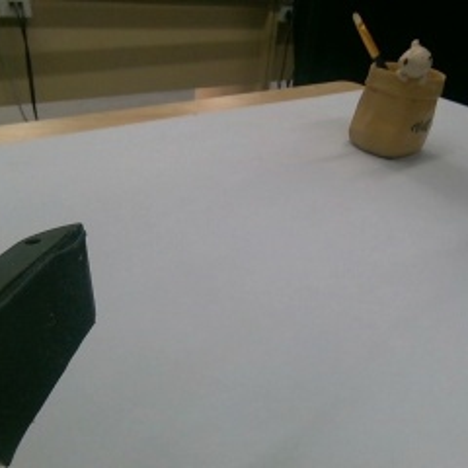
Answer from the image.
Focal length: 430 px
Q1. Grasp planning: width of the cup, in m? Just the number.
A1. 0.072

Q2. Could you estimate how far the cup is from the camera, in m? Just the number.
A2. 0.396

